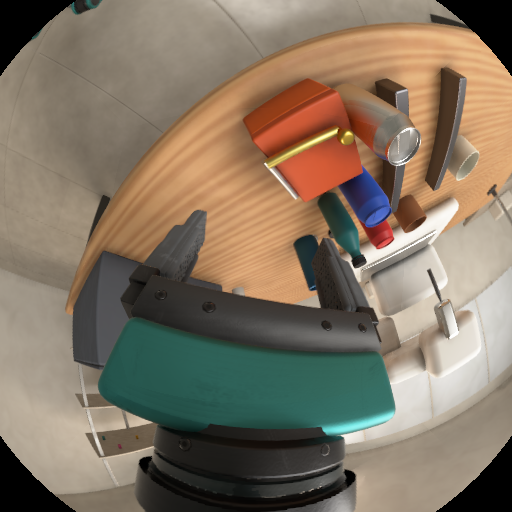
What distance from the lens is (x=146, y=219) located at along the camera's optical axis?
26.5 centimetres

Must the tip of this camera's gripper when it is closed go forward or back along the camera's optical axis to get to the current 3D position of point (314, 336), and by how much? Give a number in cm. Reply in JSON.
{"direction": "back", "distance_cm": 9.4}

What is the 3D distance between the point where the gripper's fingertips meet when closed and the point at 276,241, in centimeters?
27.9

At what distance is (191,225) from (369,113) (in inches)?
6.79

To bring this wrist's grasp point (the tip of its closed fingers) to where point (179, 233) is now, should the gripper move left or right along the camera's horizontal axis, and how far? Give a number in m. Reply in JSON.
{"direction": "left", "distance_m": 0.052}

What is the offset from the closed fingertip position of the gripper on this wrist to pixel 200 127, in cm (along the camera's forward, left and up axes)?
(1.3, 6.6, 12.5)

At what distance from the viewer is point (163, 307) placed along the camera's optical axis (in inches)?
2.19

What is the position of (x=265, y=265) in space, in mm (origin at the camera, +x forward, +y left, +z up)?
(536, -27, -27)

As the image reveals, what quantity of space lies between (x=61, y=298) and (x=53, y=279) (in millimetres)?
401

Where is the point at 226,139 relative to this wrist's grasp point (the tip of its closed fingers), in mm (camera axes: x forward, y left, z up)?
(35, 40, 120)

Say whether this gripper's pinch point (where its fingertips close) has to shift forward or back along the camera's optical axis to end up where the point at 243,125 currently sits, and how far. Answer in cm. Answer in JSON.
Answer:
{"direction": "forward", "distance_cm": 2.3}

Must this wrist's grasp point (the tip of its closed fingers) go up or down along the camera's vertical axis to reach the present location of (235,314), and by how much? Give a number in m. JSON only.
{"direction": "down", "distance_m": 0.034}

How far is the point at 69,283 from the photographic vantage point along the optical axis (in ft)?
5.330

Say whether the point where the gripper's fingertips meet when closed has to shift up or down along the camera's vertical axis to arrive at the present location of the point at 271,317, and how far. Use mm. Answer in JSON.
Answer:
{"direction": "down", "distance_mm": 36}

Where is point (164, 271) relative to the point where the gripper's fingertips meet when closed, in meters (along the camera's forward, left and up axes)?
(-0.071, 0.049, -0.022)

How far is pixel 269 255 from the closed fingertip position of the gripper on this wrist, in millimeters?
333

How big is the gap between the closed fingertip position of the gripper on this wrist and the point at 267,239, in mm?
260

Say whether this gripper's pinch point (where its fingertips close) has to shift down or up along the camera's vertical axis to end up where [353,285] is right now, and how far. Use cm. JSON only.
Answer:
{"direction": "down", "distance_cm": 3.2}

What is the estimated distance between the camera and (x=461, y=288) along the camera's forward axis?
139.0 cm

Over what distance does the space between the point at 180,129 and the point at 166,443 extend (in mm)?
238
